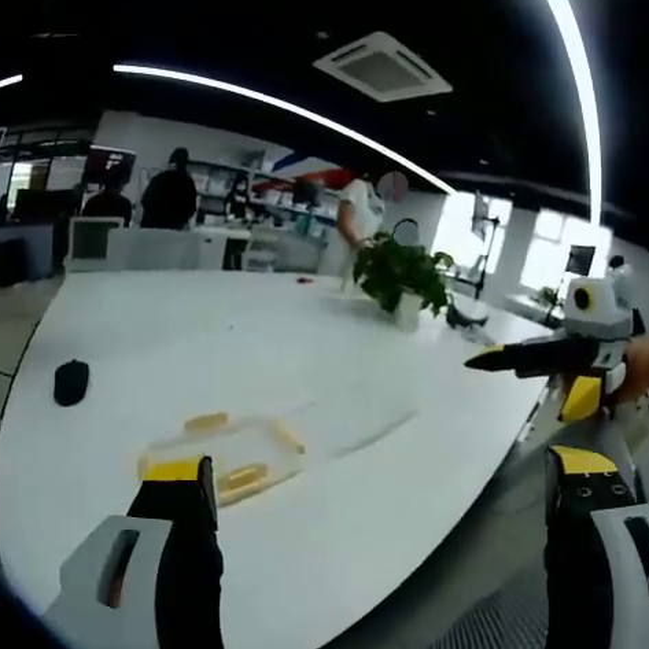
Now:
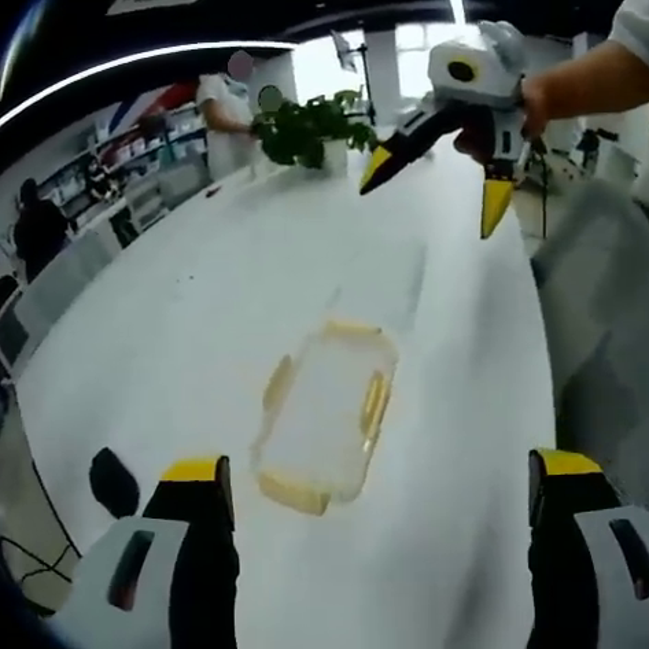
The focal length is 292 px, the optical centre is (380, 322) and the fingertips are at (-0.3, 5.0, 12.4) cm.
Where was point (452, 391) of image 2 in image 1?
[308, 523]
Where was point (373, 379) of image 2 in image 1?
[256, 466]
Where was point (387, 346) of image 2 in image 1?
[296, 462]
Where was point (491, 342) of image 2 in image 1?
[385, 516]
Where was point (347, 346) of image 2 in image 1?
[271, 441]
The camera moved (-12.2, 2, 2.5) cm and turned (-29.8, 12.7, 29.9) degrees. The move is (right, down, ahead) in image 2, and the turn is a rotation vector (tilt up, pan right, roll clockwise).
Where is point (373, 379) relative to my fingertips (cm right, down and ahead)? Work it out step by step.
Same point in image 1: (256, 466)
Lens distortion: significant, but it mostly cancels in the depth
Corrected for the turn = (256, 466) rotated by (29.8, -12.7, -29.9) degrees = (249, 369)
Shift in x = 249 - 373 = -124 px
Pixels from centre = 249 - 380 = -131 px
Depth = (focal length × move right - pixels from centre × move ahead) / shift = (292 × (-12.2) - (-131) × 2.5) / (-124) = (-3562.4 - (-327.5)) / (-124) = -3234.9 / (-124) = 26.1 cm
Right of the camera = (x - centre x) × depth / focal length = (373 - 380) × 26.1 / 292 = -0.6 cm
Down from the camera = (y - centre y) × depth / focal length = (379 - 322) × 26.1 / 292 = 5.1 cm
From the fingertips = (right, down, depth) - fingertips = (-0.6, 5.1, 26.1) - (-0.3, 5.0, 12.4) = (-0.3, 0.1, 13.7) cm
Between the fingers? no
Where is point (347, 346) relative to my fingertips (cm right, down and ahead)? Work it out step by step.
Same point in image 1: (271, 441)
Lens distortion: significant, but it mostly cancels in the depth
Corrected for the turn = (271, 441) rotated by (29.8, -12.7, -29.9) degrees = (246, 346)
Shift in x = 246 - 347 = -101 px
Pixels from centre = 246 - 380 = -134 px
Depth = (focal length × move right - pixels from centre × move ahead) / shift = (292 × (-12.2) - (-134) × 2.5) / (-101) = (-3562.4 - (-335)) / (-101) = -3227.4 / (-101) = 32.0 cm
Right of the camera = (x - centre x) × depth / focal length = (347 - 380) × 32.0 / 292 = -3.6 cm
Down from the camera = (y - centre y) × depth / focal length = (346 - 322) × 32.0 / 292 = 2.6 cm
From the fingertips = (right, down, depth) - fingertips = (-3.6, 2.6, 32.0) - (-0.3, 5.0, 12.4) = (-3.3, -2.4, 19.6) cm
Between the fingers? no
